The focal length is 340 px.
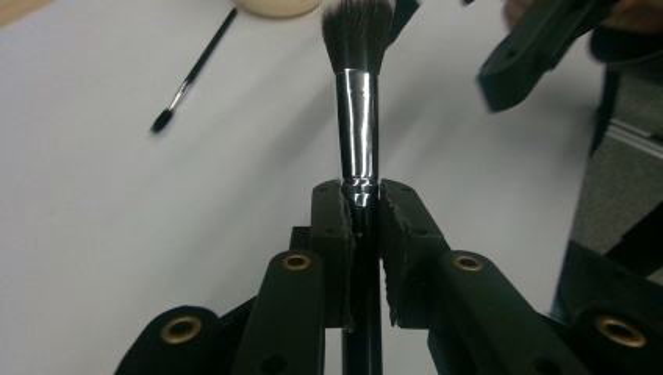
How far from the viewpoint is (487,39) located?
0.342 meters

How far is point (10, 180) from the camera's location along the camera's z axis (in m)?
0.232

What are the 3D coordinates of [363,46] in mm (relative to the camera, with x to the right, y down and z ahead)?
(9, -41, 97)

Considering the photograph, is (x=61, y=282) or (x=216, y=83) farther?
(x=216, y=83)

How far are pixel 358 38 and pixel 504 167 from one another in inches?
8.25

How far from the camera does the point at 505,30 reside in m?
0.351

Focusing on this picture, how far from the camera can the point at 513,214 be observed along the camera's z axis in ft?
0.795

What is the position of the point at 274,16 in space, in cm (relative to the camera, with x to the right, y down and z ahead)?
(-5.8, -17.2, 34.0)

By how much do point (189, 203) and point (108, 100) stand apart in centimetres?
12.4

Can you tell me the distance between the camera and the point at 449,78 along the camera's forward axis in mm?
309

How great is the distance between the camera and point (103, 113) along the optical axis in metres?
0.266

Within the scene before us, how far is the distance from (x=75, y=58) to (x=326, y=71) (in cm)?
22.0

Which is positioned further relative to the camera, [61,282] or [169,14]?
[169,14]

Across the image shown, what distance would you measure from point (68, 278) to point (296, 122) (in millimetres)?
182

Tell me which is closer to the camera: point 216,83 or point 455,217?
point 455,217

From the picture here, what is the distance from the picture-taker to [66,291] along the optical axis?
197 millimetres

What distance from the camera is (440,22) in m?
0.351

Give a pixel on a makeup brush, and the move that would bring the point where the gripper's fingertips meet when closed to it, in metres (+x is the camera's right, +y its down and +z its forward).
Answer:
(358, 117), offset (-0.002, -0.027, -0.019)
